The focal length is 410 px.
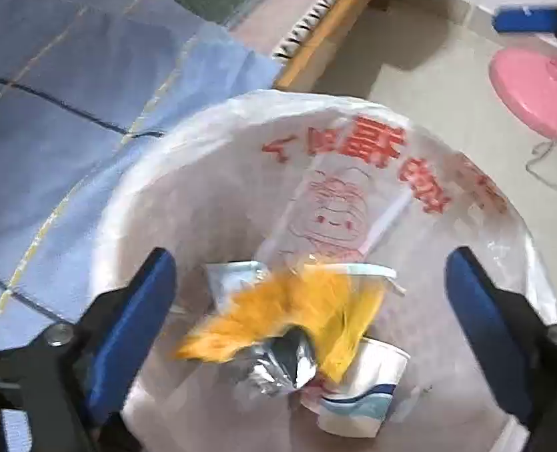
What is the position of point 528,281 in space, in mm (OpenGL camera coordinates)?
(170, -46, -246)

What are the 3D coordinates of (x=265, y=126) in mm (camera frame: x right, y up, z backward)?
(-9, 68, -275)

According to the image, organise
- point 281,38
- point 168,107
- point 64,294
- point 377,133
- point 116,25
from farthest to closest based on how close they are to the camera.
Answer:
point 281,38 → point 116,25 → point 168,107 → point 377,133 → point 64,294

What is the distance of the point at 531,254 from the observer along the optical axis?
252mm

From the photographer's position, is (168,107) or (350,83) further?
(350,83)

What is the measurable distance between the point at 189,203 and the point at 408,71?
35.63 inches

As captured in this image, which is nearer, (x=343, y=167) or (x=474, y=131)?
(x=343, y=167)

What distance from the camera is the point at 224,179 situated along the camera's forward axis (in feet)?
0.929

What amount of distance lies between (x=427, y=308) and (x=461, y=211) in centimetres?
9.1

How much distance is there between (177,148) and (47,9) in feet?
1.089

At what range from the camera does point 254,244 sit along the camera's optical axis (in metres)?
0.360

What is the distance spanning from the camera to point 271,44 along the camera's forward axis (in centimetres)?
42.0

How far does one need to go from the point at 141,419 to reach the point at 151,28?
375 mm

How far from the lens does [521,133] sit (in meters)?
0.932

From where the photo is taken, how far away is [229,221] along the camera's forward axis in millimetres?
320

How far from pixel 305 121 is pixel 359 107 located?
0.140ft

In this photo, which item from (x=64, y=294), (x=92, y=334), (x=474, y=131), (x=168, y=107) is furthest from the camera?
(x=474, y=131)

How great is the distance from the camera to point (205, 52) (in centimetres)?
37.1

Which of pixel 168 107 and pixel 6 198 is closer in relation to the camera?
pixel 6 198

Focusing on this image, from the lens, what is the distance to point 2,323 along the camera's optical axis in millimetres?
231

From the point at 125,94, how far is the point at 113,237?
0.202 m

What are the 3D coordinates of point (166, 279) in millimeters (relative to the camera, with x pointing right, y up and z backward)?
(-31, -16, -111)

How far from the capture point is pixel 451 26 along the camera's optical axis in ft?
3.741
